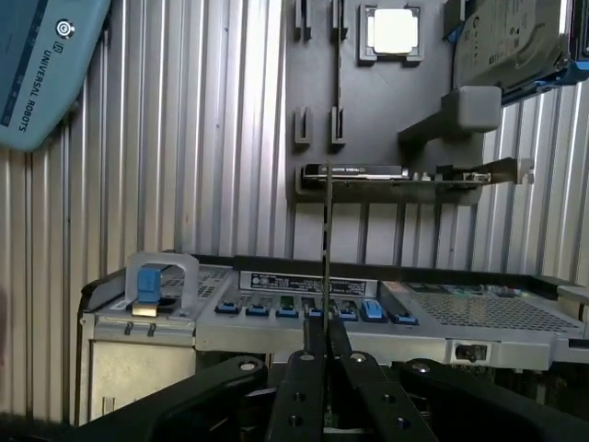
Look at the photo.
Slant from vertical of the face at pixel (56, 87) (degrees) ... 83
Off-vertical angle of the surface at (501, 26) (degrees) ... 2
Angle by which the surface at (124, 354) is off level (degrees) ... 2
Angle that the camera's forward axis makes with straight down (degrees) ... 4
